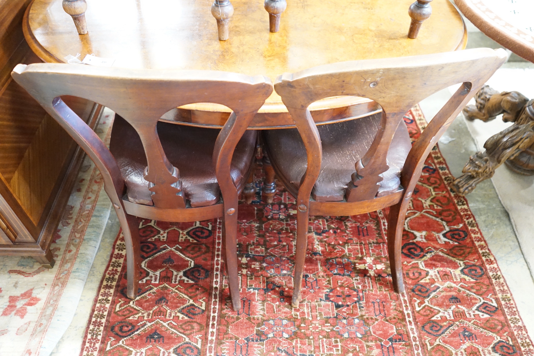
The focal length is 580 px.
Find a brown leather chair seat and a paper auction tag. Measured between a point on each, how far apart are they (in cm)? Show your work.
Brown leather chair seat: pixel (182, 157), depth ≈ 173.8 cm
Paper auction tag: pixel (98, 61), depth ≈ 165.3 cm
Offset across the image ≈ 35.4 cm
Depth offset = 173.8 - 165.3 = 8.5 cm
Distance = sqrt(offset across the image^2 + depth offset^2) = sqrt(35.4^2 + 8.5^2) = 36.4 cm
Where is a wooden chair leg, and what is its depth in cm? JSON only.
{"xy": [299, 255], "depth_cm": 188.8}
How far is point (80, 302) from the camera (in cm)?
200.4
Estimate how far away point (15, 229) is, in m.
1.943
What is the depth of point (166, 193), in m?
1.618
